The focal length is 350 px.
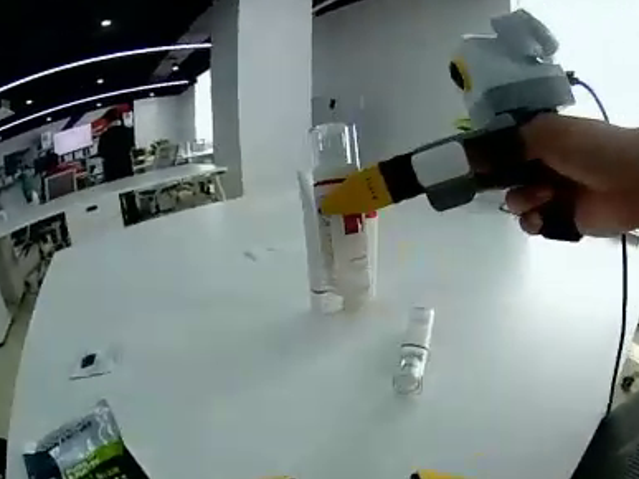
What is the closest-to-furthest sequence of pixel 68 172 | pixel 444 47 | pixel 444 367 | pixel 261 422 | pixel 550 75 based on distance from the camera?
pixel 550 75, pixel 261 422, pixel 444 367, pixel 444 47, pixel 68 172

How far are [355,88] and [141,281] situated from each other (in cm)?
326.1

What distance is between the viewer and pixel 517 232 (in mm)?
787

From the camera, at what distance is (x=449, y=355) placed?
13.20 inches

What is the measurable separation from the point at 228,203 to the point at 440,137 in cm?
221.7

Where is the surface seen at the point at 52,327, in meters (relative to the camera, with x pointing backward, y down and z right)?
(-0.424, 0.108, -0.430)

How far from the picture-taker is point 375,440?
23.7 centimetres

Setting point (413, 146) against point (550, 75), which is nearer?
point (550, 75)

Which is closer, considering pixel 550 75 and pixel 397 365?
pixel 550 75

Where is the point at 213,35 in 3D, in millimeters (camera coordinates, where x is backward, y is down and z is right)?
(-2769, -1958, -993)

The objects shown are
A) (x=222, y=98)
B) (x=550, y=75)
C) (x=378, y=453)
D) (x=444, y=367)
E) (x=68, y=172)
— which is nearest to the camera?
(x=550, y=75)

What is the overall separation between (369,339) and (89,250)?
80.2cm

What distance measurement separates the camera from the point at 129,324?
424 mm

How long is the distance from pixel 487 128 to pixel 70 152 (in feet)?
17.400

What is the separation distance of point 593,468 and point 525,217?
0.688 feet

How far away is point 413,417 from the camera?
0.257 m

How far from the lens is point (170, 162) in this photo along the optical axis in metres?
3.895

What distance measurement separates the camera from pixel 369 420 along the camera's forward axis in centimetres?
25.9

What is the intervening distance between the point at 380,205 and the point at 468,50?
122 mm

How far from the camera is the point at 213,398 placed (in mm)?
289

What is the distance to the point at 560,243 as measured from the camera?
715 millimetres

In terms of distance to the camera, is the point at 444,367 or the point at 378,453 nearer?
the point at 378,453

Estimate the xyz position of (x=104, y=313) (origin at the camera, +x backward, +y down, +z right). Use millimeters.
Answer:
(-463, 94, -337)
